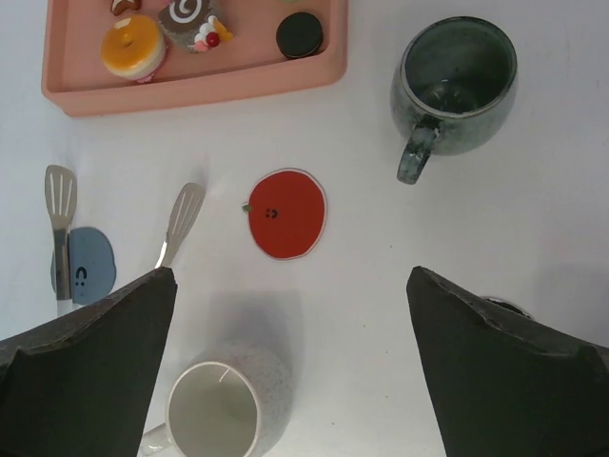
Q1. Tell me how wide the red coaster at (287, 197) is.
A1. It's about 7.7 cm across.

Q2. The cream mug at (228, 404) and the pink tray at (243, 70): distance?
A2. Straight line: 31.3 cm.

